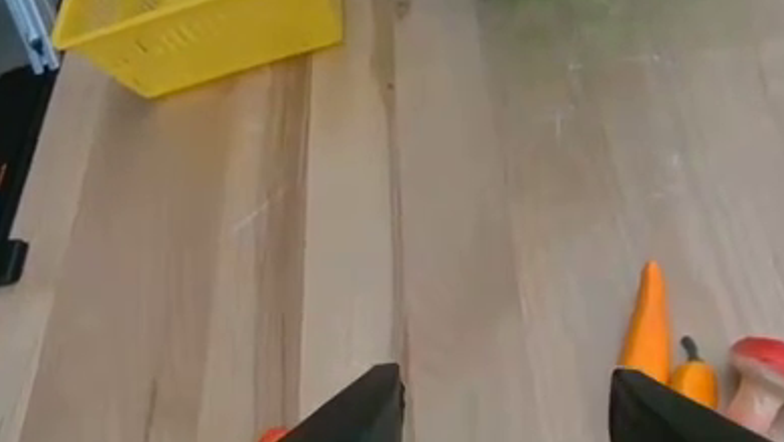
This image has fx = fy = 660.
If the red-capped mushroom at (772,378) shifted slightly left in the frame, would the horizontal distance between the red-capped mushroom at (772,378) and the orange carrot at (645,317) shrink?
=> yes
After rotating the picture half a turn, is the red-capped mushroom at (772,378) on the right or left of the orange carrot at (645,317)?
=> left
